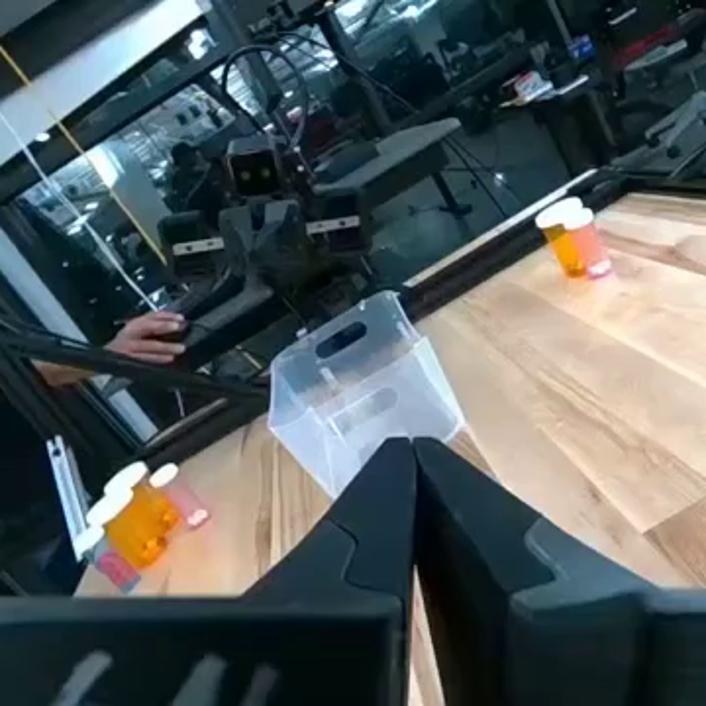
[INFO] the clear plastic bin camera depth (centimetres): 47.3
